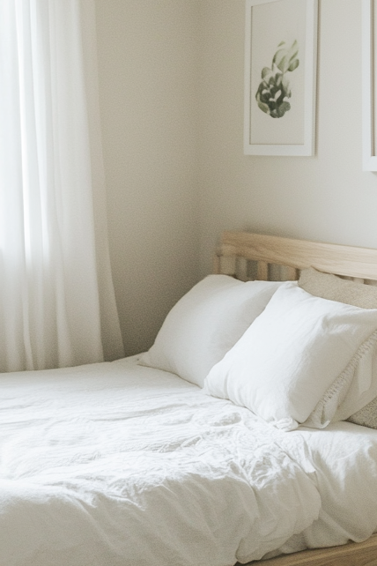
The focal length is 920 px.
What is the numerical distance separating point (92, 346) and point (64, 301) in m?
0.20

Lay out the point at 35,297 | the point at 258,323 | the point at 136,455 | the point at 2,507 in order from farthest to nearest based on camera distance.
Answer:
the point at 35,297
the point at 258,323
the point at 136,455
the point at 2,507

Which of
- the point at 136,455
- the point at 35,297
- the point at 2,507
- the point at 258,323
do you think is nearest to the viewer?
the point at 2,507

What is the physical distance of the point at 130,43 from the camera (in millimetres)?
3479

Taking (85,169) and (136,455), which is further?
(85,169)

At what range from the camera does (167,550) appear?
194cm

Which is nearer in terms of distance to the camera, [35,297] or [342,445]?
[342,445]

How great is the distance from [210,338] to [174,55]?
127cm

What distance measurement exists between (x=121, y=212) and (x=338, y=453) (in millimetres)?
1574

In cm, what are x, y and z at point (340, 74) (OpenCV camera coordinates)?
(49, -68, 299)

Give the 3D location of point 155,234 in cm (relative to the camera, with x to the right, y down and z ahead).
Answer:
(-13, -19, 362)

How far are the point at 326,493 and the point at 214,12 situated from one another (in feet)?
6.85

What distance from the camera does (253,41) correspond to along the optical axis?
335cm

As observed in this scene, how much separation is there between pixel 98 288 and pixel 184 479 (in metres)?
1.43

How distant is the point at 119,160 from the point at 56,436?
1.43 metres

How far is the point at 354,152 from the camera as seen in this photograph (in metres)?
2.95

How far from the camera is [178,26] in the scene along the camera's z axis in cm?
360

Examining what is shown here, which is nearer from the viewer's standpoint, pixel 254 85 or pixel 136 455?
pixel 136 455

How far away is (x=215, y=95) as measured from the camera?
11.8 feet

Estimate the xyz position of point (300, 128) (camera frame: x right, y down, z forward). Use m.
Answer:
(0.39, -0.53, 3.15)

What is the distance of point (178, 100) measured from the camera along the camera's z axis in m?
3.63

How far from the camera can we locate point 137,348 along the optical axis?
363 centimetres

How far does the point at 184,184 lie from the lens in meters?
3.68
